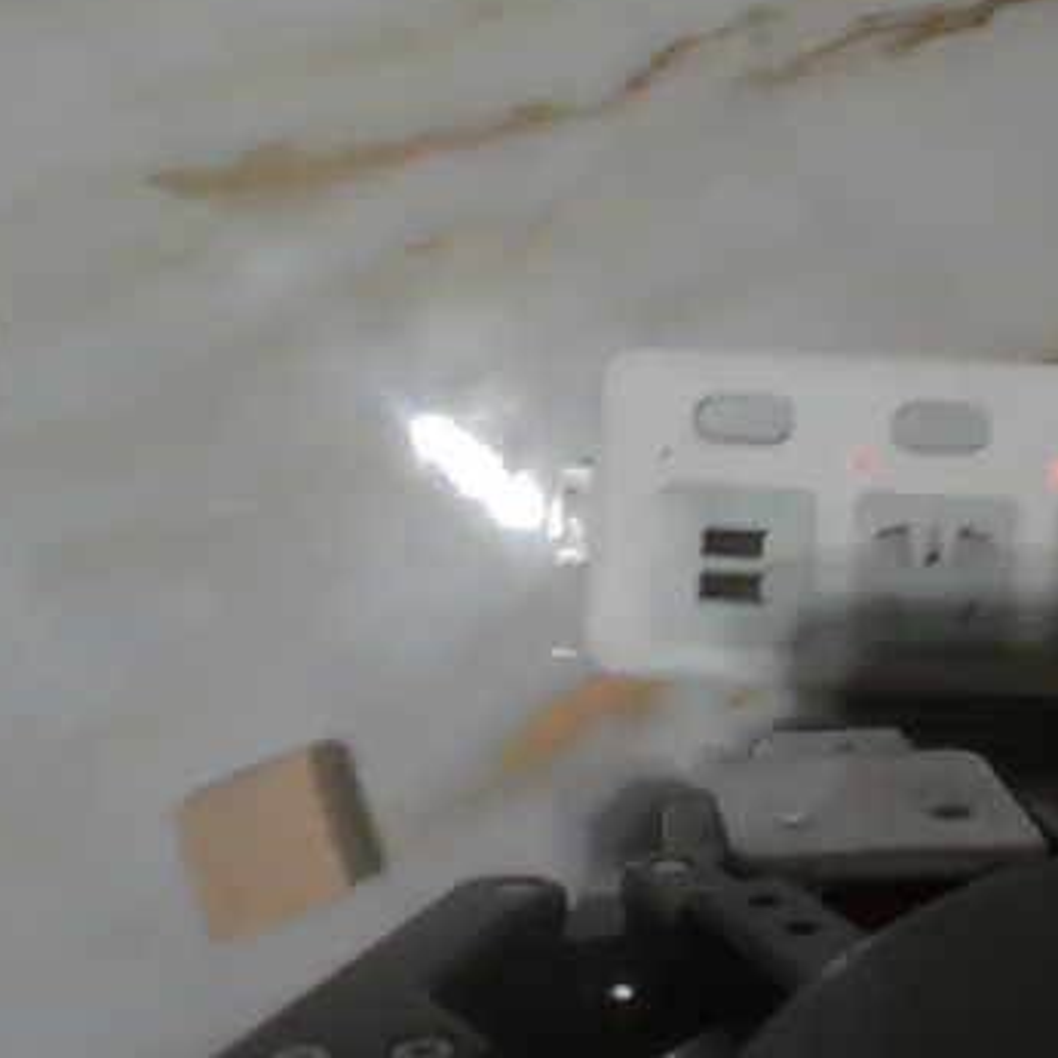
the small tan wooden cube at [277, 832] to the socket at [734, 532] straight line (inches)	4.5
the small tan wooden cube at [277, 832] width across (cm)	4.1
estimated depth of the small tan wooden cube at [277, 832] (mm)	290
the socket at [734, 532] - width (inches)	1.3
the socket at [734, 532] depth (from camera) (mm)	291
